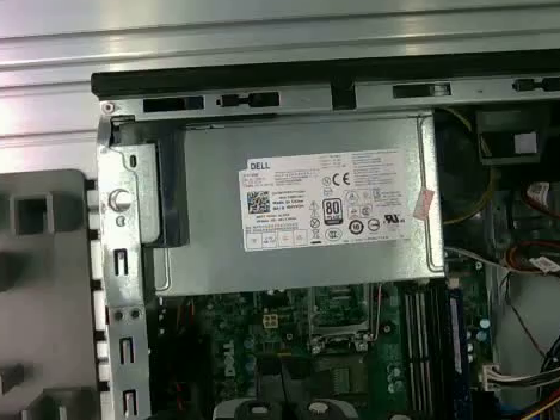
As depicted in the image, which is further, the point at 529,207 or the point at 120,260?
the point at 529,207

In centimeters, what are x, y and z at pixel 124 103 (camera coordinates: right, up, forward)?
(-6.9, 4.7, 20.5)

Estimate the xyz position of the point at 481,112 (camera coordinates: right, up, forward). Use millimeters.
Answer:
(96, 47, 231)

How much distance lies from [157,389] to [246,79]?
14.4 cm

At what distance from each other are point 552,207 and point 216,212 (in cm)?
22.7

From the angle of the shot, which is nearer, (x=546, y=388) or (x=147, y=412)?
(x=147, y=412)

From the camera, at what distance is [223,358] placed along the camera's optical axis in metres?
0.36

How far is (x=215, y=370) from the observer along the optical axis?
1.167 ft

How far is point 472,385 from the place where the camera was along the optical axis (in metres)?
0.36

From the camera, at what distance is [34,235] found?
0.36m

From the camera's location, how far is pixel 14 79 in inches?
14.30

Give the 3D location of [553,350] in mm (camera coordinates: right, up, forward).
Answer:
(186, -95, 335)

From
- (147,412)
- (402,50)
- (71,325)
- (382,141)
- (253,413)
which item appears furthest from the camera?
(402,50)

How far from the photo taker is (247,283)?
219 millimetres

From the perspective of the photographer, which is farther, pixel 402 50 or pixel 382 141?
pixel 402 50

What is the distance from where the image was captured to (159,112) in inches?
8.13

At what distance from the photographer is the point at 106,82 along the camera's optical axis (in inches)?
7.87

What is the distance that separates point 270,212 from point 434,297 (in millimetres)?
197

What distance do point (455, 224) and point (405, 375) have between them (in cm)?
12.2

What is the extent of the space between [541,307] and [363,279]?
246 mm

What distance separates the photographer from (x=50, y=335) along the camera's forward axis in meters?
0.36

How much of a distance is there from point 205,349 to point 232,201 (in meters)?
0.18

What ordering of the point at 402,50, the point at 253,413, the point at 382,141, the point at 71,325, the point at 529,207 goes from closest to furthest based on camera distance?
the point at 253,413 < the point at 382,141 < the point at 529,207 < the point at 71,325 < the point at 402,50
